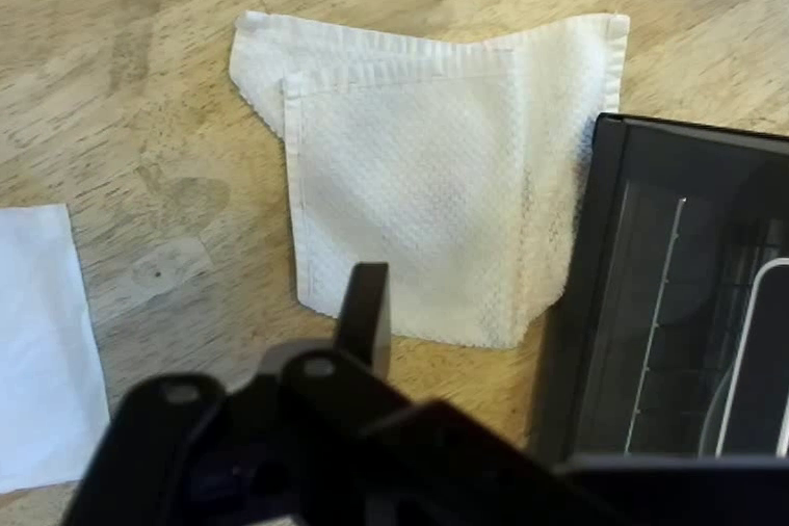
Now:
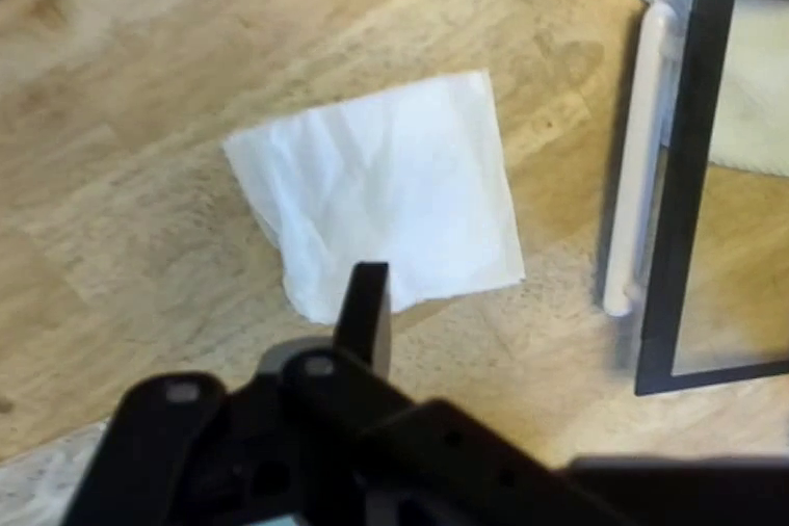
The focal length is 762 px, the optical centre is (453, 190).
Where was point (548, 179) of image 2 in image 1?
[156, 341]
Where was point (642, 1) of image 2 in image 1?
[275, 137]
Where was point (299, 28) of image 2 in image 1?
out of view
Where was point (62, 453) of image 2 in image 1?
out of view
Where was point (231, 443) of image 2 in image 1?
on the gripper
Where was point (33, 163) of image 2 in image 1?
out of view
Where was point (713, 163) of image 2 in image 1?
hidden
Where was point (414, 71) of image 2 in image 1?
out of view
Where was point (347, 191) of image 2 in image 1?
out of view
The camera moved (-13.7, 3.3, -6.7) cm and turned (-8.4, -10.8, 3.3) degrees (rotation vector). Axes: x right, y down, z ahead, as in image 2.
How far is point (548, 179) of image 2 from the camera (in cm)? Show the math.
In image 1: (156, 341)
Lens distortion: small
Without the rotation = (156, 341) rotated by (8.4, 10.8, -3.3) degrees = (321, 234)
Shift in x = 321 - 548 = -227 px
Pixels from centre = 321 - 453 = -132 px
Depth = (focal length * move right - pixels from centre * move ahead) / shift = (762 * (-13.7) - (-132) * (-6.7)) / (-227) = (-10439.4 - 884.4) / (-227) = -11323.8 / (-227) = 49.9 cm
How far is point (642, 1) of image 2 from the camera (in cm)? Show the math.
In image 1: (275, 137)
Lens distortion: small
Without the rotation = (275, 137) rotated by (8.4, 10.8, -3.3) degrees = (414, 32)
Shift in x = 414 - 642 = -228 px
Pixels from centre = 414 - 453 = -39 px
Depth = (focal length * move right - pixels from centre * move ahead) / shift = (762 * (-13.7) - (-39) * (-6.7)) / (-228) = (-10439.4 - 261.3) / (-228) = -10700.7 / (-228) = 46.9 cm
